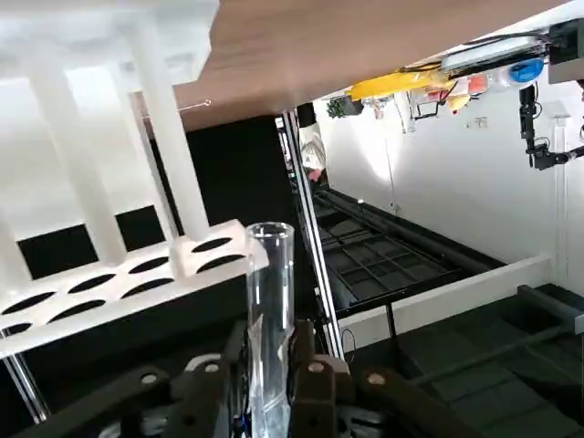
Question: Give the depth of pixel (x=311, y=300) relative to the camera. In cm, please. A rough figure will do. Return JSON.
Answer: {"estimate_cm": 144}

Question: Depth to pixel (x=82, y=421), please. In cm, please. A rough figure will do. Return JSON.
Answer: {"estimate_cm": 8}

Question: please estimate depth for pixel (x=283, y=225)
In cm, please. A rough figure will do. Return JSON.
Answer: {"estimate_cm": 14}

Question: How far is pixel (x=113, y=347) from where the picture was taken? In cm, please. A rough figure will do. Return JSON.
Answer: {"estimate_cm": 133}

